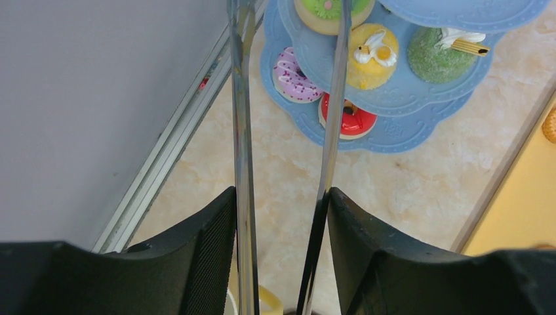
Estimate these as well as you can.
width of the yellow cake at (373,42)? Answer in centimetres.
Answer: Approximately 3.9 cm.
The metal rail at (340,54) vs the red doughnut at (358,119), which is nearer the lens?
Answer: The metal rail.
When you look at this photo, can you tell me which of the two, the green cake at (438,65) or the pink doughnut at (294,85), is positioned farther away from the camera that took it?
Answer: The pink doughnut.
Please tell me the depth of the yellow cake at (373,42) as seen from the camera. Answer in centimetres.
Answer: Approximately 22.6 cm.
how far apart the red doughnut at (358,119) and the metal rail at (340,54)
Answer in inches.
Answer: Approximately 3.8 in.
